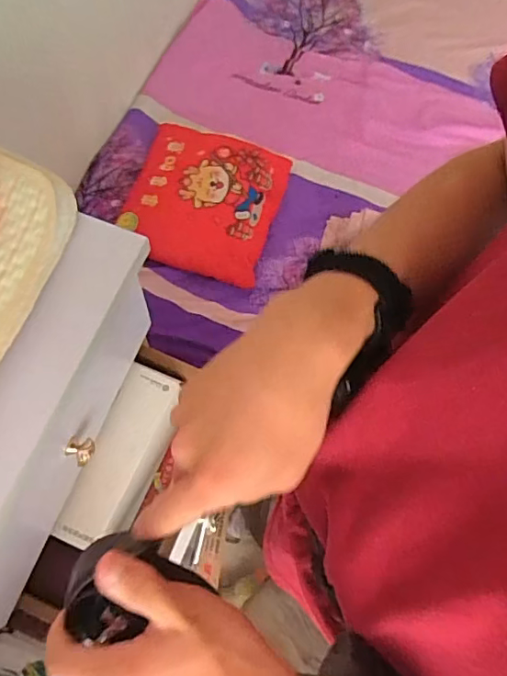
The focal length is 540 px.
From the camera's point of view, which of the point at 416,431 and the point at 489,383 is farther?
the point at 416,431

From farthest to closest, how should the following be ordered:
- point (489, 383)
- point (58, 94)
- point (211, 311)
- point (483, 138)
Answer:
point (58, 94)
point (483, 138)
point (211, 311)
point (489, 383)

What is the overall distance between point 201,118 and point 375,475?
3.530 feet

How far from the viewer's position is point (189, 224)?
102.7 centimetres

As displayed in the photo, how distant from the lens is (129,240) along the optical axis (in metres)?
0.561

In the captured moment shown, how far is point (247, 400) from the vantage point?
0.917ft

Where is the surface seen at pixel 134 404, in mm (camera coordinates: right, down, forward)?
(-162, 89, 728)

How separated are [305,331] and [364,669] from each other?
8.75 inches

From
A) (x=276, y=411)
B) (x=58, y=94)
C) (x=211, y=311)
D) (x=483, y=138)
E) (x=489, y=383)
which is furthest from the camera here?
(x=58, y=94)

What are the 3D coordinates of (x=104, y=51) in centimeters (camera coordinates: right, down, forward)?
(-44.0, -84.1, 152.0)

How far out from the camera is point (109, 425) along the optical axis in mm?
714

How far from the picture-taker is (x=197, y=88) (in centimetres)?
123.6

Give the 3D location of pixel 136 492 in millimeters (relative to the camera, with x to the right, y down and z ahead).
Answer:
(-156, 203, 718)

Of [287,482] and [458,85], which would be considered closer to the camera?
[287,482]

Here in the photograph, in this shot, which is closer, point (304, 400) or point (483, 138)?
point (304, 400)

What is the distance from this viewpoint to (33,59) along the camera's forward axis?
1.398 metres

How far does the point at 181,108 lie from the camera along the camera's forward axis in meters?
1.204

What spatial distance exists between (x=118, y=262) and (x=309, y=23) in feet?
3.742

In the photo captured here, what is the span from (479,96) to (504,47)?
0.894ft

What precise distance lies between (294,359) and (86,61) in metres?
1.568

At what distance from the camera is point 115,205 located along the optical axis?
1.092m

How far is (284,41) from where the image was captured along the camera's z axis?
134.8 cm

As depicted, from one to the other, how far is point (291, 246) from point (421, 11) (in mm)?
863
